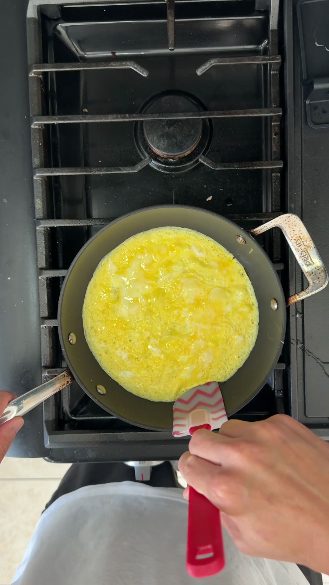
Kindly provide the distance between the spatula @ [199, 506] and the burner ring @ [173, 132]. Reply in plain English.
Straight-line distance, the spatula @ [199, 506] to the burner ring @ [173, 132]: 529 mm.
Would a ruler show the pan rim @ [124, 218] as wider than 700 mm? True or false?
False
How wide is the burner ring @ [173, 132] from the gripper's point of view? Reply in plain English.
For the burner ring @ [173, 132], the width is 118 mm.
